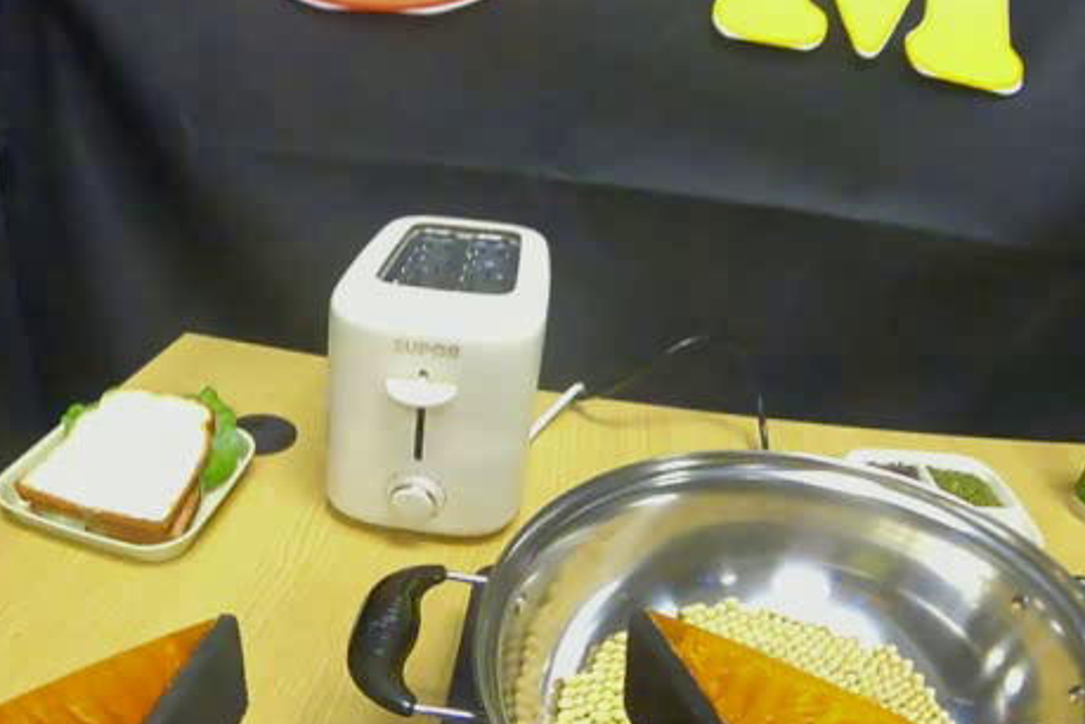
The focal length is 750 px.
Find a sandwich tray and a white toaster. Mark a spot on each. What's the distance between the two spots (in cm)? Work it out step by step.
Sandwich tray: pixel (5, 483), depth ≈ 37.7 cm
White toaster: pixel (436, 306), depth ≈ 39.0 cm
Offset in the image plane ≈ 28.1 cm
Depth offset = 39.0 − 37.7 = 1.3 cm
Total distance = √(offset in the image plane² + depth offset²) = √(28.1² + 1.3²) = 28.1 cm
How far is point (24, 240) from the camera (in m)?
0.68
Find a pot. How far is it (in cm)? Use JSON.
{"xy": [814, 538], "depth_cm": 31.3}
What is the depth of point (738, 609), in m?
0.30
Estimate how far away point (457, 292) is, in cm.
41.3
